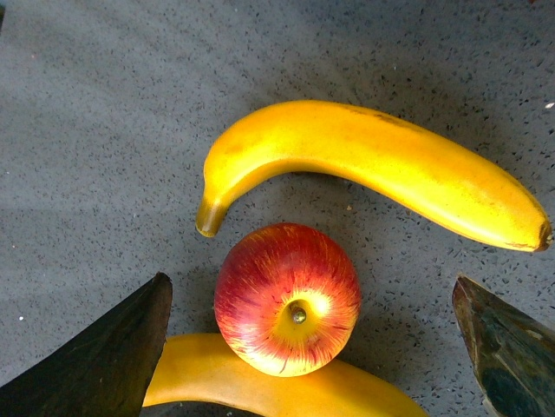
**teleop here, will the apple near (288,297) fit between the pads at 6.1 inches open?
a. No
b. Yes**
b. Yes

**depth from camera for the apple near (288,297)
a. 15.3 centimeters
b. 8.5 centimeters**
a. 15.3 centimeters

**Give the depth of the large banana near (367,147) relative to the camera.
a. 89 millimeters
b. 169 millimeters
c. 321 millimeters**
b. 169 millimeters

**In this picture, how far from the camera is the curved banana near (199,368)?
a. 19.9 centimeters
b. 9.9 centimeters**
a. 19.9 centimeters

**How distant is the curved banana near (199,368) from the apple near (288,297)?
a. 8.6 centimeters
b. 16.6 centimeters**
a. 8.6 centimeters

